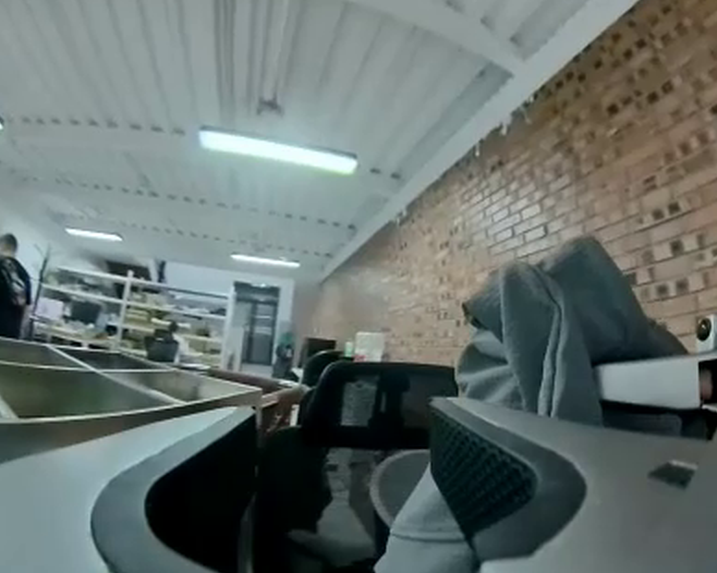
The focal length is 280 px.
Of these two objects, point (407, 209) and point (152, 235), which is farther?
point (152, 235)

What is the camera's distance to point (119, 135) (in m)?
2.039

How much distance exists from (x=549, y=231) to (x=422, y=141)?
1.601m

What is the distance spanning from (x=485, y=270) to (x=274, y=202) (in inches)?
117.21

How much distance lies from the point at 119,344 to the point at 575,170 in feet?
19.947

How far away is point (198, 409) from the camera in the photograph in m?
0.330

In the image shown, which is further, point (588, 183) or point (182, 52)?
point (182, 52)

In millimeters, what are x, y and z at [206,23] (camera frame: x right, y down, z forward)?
(-941, -1626, 1147)

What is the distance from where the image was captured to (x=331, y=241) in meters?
4.705

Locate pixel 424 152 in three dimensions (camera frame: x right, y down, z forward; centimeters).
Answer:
(63.2, -126.5, 242.4)

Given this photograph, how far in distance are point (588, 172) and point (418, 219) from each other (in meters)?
1.489

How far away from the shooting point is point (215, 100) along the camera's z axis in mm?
1815

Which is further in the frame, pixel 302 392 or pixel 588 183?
pixel 588 183

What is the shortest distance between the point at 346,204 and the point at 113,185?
3.441 metres

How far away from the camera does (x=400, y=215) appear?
8.837ft

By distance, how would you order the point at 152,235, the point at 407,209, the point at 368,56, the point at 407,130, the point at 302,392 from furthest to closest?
the point at 152,235, the point at 407,209, the point at 407,130, the point at 368,56, the point at 302,392

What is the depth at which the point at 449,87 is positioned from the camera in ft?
5.472

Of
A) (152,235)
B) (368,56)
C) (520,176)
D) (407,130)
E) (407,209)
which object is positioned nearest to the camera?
(520,176)

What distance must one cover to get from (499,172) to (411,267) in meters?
1.121

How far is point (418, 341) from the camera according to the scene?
210.1 cm

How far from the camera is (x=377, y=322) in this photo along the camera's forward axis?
289.4 cm

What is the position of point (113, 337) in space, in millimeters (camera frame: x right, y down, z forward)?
(-4236, 966, 3852)

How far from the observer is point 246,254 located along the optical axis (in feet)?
15.351
